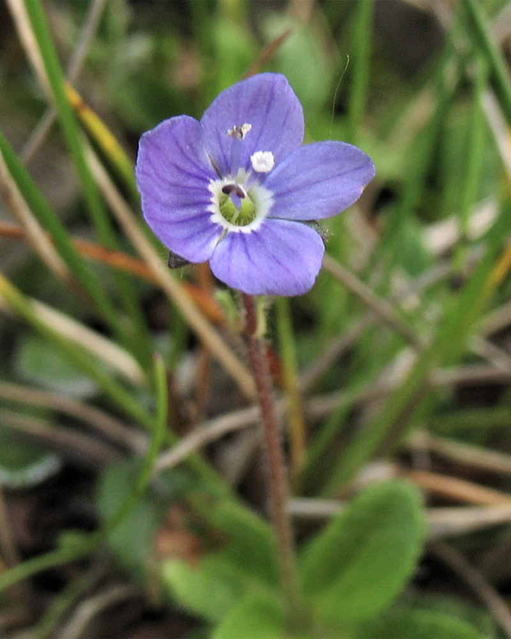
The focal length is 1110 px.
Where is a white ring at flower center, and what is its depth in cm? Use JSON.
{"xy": [255, 195], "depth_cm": 5.2}
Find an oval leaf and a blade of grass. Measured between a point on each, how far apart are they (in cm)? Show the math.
Oval leaf: at (364, 554), depth ~ 6.3 cm
Blade of grass: at (172, 281), depth ~ 6.5 cm
Difference across the image ~ 1.9 cm
Depth difference = 6.5 - 6.3 = 0.2 cm
Straight-line distance = sqrt(difference across the image**2 + depth difference**2) = sqrt(1.9**2 + 0.2**2) = 1.9 cm
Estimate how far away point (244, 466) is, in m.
0.073
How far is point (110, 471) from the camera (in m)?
0.069
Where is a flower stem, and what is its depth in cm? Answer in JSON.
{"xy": [272, 459], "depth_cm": 5.6}
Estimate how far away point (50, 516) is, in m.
0.072
